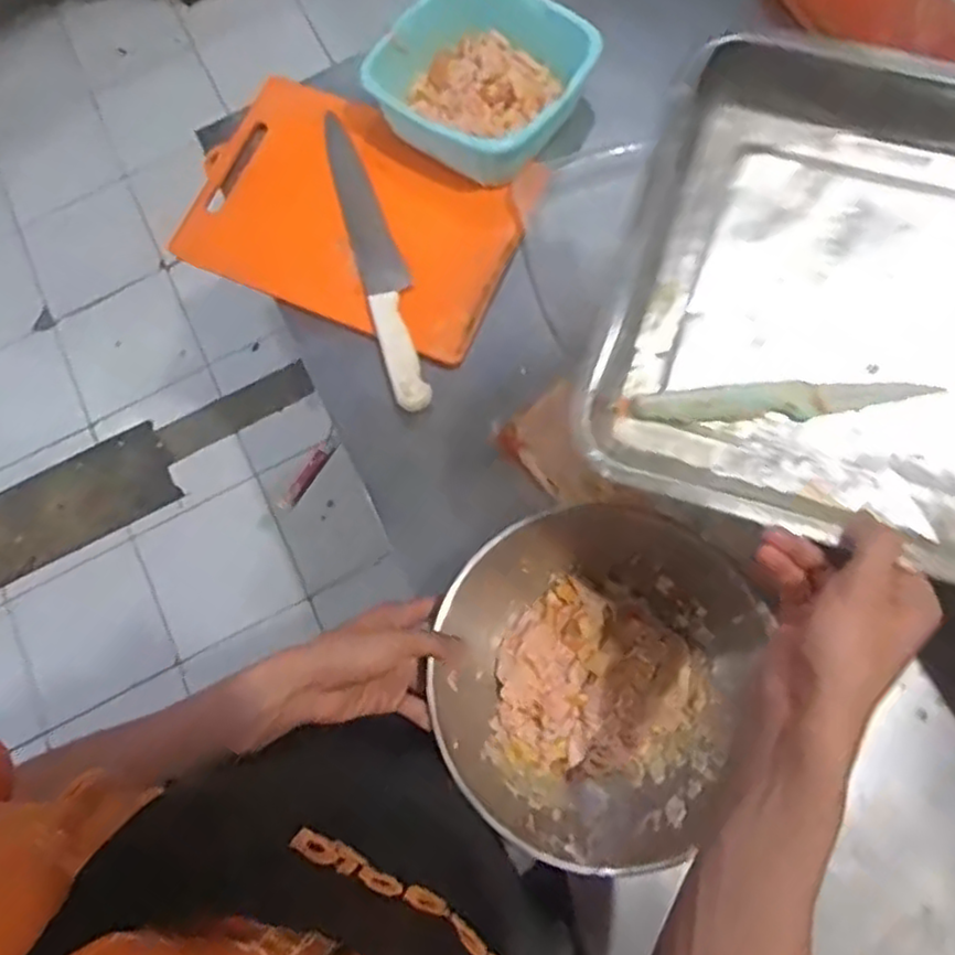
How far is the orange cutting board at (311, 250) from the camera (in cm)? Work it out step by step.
Edges: (206, 157), (503, 279)
Real size across the line of sight ≈ 34.4 cm
Size in the image = sqrt((503 - 206)^2 + (279 - 157)^2) = 321 px
Focal length ≈ 750 px
Depth = focal length * real size / size in the image = 750 * 34.4 / 321 = 80.4 cm
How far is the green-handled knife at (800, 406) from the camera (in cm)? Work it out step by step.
Edges: (621, 402), (940, 392)
Real size across the line of sight ≈ 20.1 cm
Size in the image = sqrt((940 - 621)^2 + (402 - 392)^2) = 319 px
Depth = focal length * real size / size in the image = 750 * 20.1 / 319 = 47.3 cm
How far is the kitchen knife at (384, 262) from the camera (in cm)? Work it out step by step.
Edges: (333, 115), (416, 413)
Real size across the line of sight ≈ 32.1 cm
Size in the image = sqrt((416 - 333)^2 + (413 - 115)^2) = 309 px
Depth = focal length * real size / size in the image = 750 * 32.1 / 309 = 77.9 cm
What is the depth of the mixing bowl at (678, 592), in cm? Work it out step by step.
Edges: (598, 503), (598, 875)
Real size across the line of sight ≈ 30.2 cm
Size in the image = 875 - 503 = 372 px
Depth = focal length * real size / size in the image = 750 * 30.2 / 372 = 60.9 cm
